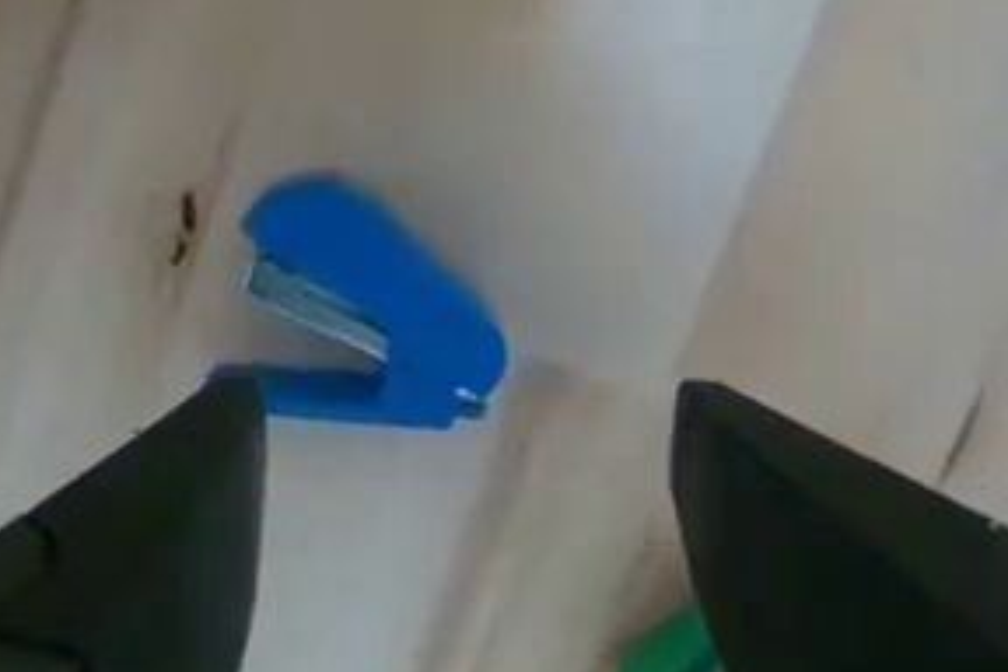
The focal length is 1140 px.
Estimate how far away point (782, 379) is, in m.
0.162
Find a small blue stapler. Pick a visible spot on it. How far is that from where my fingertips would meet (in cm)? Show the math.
Where the fingertips would meet: at (474, 424), depth ~ 10.9 cm
Small blue stapler: at (372, 306), depth ~ 14.7 cm
Ahead = object depth - fingertip depth = 14.7 - 10.9 = 3.8 cm
Right of the fingertips ~ -0.9 cm
Down from the fingertips ~ -0.9 cm
Distance = sqrt(ahead**2 + right**2 + down**2) = sqrt(3.8**2 + (-0.9)**2 + (-0.9)**2) = 4.0 cm
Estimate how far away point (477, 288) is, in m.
0.160
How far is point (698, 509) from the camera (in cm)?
9.9
